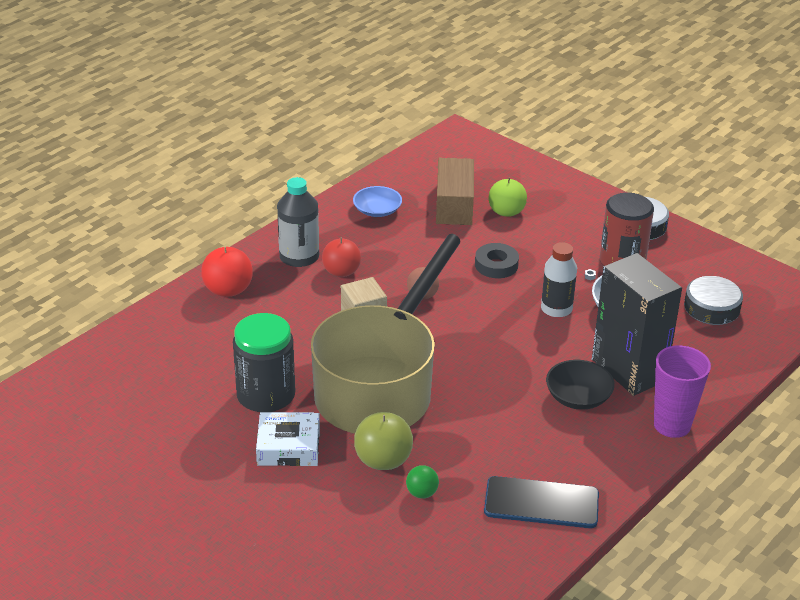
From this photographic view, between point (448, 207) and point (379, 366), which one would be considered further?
point (448, 207)

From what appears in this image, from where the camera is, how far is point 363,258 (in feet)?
7.514

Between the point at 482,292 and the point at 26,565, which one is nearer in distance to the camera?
the point at 26,565

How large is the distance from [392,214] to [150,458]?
66.5 centimetres

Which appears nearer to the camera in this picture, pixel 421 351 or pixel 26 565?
pixel 26 565

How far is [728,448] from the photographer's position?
9.321ft

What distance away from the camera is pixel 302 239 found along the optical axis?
88.12 inches

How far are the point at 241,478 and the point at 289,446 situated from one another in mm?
76

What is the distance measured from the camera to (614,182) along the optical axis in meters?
3.588

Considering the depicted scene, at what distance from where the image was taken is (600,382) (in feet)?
6.703

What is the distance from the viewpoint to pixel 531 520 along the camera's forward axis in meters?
1.843

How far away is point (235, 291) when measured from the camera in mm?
2179

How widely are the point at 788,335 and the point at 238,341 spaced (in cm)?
82.9

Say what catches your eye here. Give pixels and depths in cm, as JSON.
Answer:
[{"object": "bottle", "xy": [559, 281], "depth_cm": 213.8}, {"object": "pot", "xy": [377, 356], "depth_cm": 209.3}]

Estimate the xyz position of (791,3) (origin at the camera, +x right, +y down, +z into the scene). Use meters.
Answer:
(1.195, -0.905, 4.386)

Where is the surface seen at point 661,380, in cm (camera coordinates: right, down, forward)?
(35.0, 10.8, 192.0)

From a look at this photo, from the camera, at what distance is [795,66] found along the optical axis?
4.074 meters

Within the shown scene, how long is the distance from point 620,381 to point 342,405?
0.409m
